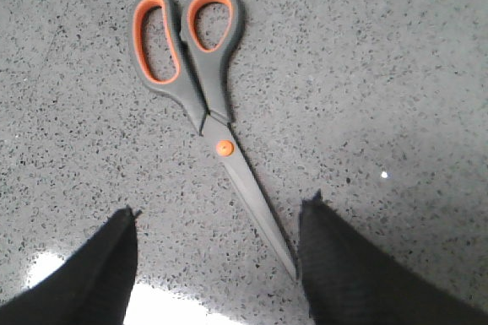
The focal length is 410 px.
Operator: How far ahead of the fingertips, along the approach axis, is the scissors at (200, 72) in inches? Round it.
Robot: 6 inches
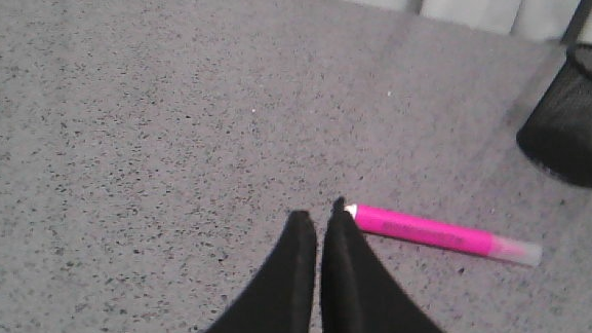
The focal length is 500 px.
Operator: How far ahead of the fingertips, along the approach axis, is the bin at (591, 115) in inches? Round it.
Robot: 11 inches
